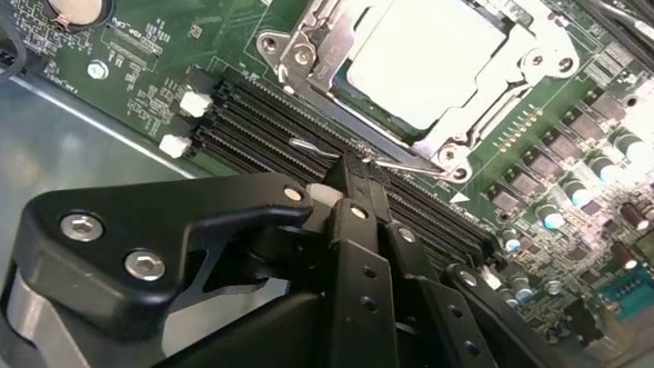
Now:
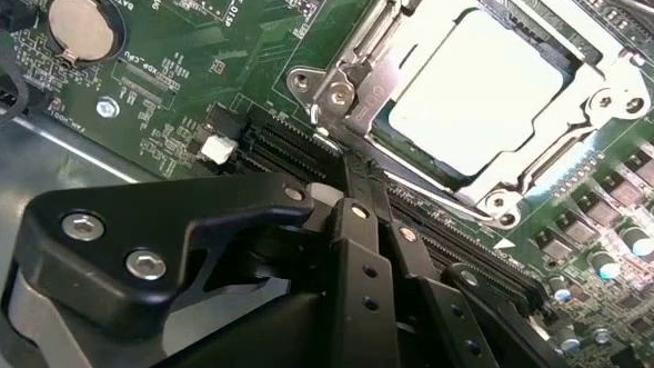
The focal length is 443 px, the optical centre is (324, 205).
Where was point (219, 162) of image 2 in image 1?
[196, 116]
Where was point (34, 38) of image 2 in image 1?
[32, 5]
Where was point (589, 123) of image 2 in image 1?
[525, 81]
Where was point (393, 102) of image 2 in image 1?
[350, 61]
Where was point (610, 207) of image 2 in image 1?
[550, 160]
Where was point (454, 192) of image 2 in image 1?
[410, 147]
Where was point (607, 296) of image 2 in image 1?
[556, 248]
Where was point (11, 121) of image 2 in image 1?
[10, 80]
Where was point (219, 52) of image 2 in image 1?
[196, 18]
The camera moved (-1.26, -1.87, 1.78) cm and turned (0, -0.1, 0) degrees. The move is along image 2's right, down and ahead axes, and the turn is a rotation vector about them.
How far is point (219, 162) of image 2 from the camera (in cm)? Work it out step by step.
In image 1: (196, 116)
Lens distortion: small
With the camera's turn undone = (196, 116) rotated by (0, 0.1, 0) degrees = (197, 116)
Disparity in y = 116 − 162 = -46 px
Pixels from centre = 116 − 205 = -89 px
Depth = (focal length × move down − pixels from centre × move ahead) ÷ disparity = (443 × (-1.87) − (-89) × 1.78) ÷ (-46) = (-828.41 − (-158.42)) ÷ (-46) = -669.99 ÷ (-46) = 14.6 cm
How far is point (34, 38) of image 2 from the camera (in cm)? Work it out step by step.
In image 1: (32, 5)
Lens distortion: small
With the camera's turn undone = (32, 5) rotated by (0, 0.1, 0) degrees = (33, 5)
Disparity in y = 5 − 38 = -33 px
Pixels from centre = 5 − 205 = -200 px
Depth = (focal length × move down − pixels from centre × move ahead) ÷ disparity = (443 × (-1.87) − (-200) × 1.78) ÷ (-33) = (-828.41 − (-356)) ÷ (-33) = -472.41 ÷ (-33) = 14.3 cm
